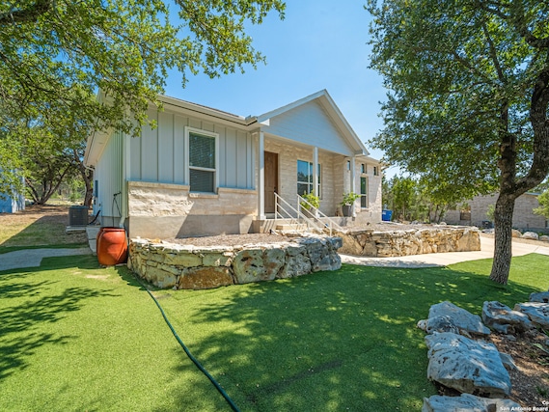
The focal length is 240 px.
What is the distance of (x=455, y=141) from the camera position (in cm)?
535

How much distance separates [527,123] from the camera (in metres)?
5.22

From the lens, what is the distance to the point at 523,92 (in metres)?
4.08

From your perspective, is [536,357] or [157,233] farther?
[157,233]

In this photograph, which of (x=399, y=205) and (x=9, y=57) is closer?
(x=9, y=57)

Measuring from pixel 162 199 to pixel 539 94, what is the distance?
7.93 meters

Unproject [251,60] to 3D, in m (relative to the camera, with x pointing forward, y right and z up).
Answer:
(4.98, -0.48, 2.98)

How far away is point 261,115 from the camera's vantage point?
7.27 metres

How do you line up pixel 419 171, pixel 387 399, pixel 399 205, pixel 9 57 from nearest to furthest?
pixel 387 399
pixel 9 57
pixel 419 171
pixel 399 205

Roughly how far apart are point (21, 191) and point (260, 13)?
1136 centimetres

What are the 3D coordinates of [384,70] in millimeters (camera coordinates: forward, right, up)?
(5814, 2619, 3222)

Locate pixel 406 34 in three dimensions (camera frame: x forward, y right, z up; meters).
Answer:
(4.75, 2.57, 3.35)

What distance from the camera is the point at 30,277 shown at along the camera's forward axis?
4619 mm

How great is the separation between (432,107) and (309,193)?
5.81 meters

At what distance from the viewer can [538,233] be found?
1732 centimetres

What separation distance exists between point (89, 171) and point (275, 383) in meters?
25.9

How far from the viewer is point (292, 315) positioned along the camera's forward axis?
330 cm

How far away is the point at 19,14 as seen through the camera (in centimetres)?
308

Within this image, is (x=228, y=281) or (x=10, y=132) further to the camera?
(x=10, y=132)

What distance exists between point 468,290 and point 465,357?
10.8ft

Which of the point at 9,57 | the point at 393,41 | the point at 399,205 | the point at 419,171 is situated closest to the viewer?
the point at 9,57

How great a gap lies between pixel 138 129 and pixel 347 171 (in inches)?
360

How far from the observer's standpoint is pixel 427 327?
9.57 ft
